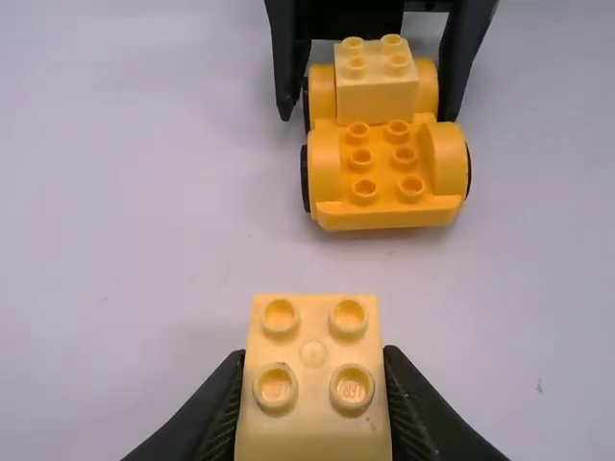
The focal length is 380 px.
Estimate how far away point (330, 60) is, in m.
0.222
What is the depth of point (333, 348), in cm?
8.6
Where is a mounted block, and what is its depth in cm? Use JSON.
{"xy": [376, 97], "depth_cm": 14.3}
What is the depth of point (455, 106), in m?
0.151
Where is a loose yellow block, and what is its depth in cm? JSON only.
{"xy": [313, 423], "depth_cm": 7.6}
